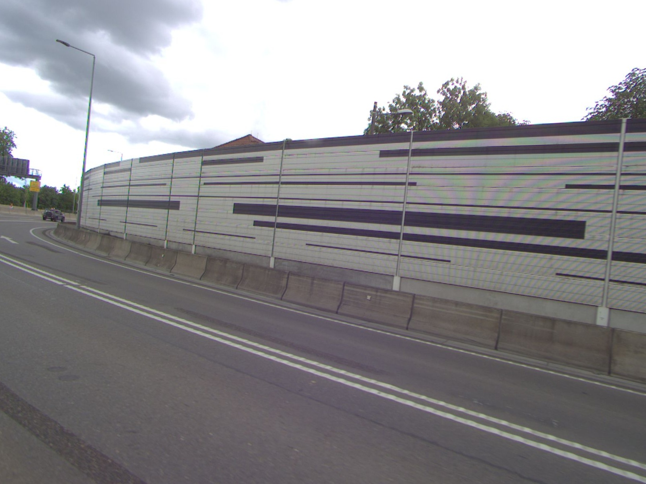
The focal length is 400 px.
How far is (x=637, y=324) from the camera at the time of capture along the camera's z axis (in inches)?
315

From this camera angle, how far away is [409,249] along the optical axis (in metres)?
11.1

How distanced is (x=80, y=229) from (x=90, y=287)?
22511mm

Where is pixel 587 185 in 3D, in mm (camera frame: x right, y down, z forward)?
(5995, -1237, 8671)

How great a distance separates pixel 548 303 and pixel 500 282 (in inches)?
45.5

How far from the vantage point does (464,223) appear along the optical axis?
10.2 metres

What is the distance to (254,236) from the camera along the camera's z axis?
15.0 m

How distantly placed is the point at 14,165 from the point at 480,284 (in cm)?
8246

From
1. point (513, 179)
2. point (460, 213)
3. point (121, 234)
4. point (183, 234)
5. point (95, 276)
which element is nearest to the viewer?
point (513, 179)

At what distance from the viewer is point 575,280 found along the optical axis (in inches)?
341

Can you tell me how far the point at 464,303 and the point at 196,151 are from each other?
1368 cm

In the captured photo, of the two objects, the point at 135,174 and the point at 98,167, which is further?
the point at 98,167

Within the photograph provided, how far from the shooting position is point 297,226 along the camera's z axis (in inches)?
540

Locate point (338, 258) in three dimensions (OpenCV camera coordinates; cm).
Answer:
(50, 49, 1253)

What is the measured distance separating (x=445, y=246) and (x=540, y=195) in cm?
258

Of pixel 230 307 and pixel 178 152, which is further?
pixel 178 152

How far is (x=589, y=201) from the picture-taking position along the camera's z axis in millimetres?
8593

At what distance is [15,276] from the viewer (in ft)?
32.5

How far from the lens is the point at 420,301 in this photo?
9.29m

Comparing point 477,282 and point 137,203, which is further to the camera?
point 137,203

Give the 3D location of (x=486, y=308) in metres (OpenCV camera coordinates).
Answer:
(3.57, 1.40, 8.45)

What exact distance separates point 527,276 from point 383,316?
3.58 m

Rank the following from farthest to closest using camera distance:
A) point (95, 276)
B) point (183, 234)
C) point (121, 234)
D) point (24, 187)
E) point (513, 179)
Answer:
point (24, 187) → point (121, 234) → point (183, 234) → point (95, 276) → point (513, 179)
